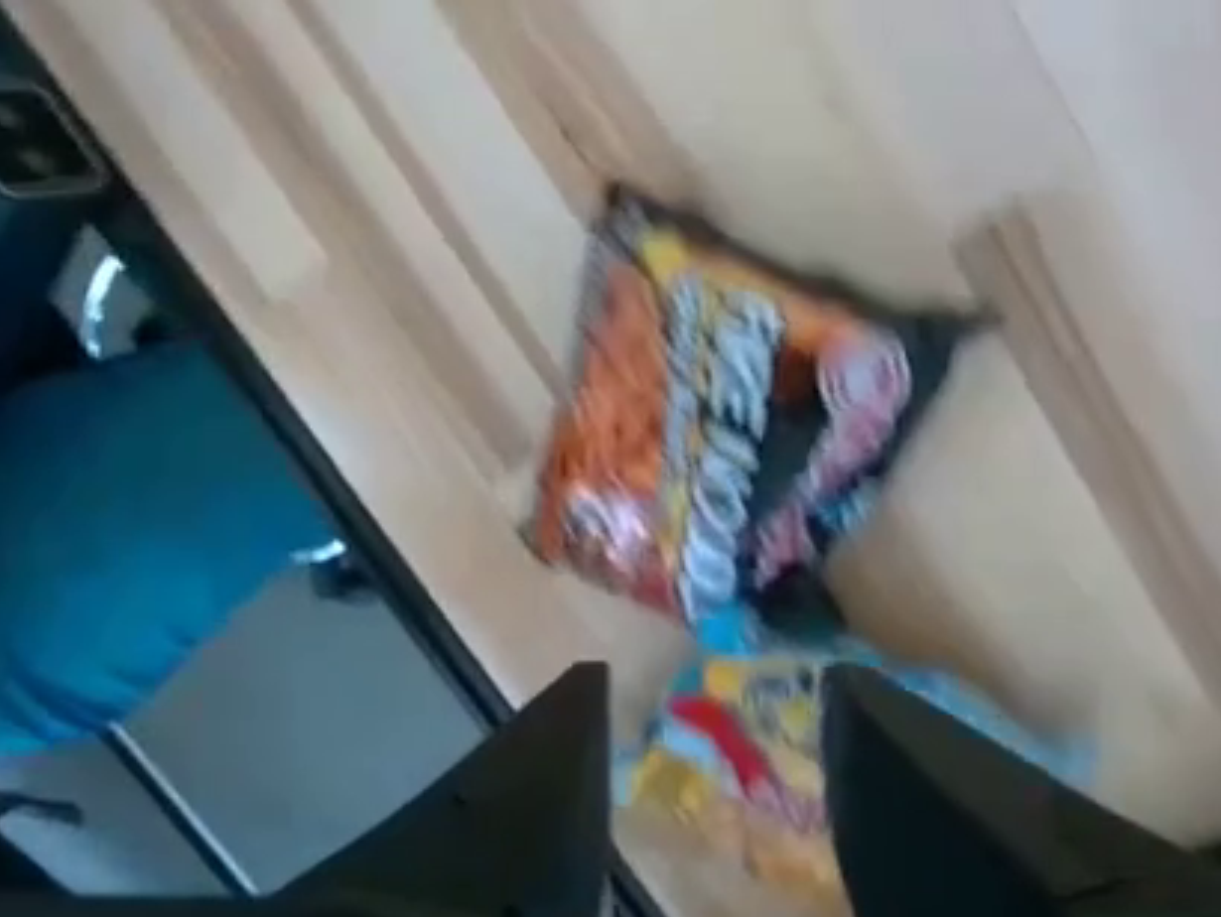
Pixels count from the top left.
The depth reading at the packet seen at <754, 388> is 26 cm.
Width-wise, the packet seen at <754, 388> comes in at 9 cm.
